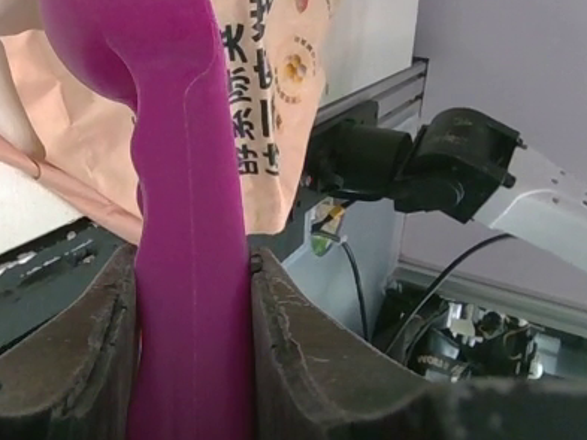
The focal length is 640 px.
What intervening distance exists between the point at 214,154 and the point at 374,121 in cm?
56.0

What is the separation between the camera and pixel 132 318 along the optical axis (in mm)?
104

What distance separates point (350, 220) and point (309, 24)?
14.82 inches

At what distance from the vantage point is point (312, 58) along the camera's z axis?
0.360m

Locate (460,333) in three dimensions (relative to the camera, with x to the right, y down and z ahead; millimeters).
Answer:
(233, 160, 969)

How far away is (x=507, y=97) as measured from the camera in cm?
84.2

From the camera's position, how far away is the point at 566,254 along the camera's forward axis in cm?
55.2

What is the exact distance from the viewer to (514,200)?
0.533 m

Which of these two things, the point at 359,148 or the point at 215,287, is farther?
the point at 359,148

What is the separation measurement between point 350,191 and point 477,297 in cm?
39.6

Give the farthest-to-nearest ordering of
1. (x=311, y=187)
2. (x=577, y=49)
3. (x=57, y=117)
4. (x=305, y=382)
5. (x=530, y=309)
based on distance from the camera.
(x=530, y=309), (x=577, y=49), (x=311, y=187), (x=57, y=117), (x=305, y=382)

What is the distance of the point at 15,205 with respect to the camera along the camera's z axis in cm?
27.4

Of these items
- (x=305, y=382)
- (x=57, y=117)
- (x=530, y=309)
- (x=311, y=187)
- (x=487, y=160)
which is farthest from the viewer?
(x=530, y=309)

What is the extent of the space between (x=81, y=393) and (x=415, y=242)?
89.7 centimetres

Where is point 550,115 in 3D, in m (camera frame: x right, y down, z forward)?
(0.311, -0.130, 0.829)

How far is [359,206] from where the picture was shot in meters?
0.733

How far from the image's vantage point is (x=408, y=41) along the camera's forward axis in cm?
77.3

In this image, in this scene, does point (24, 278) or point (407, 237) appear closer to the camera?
point (24, 278)

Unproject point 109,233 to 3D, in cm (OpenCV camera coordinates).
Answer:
(-10.0, 0.7, 33.8)

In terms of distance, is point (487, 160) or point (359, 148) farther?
point (359, 148)

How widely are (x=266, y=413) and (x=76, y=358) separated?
1.23 inches

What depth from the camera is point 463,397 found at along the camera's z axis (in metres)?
0.036

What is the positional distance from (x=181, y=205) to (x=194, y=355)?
0.032 meters
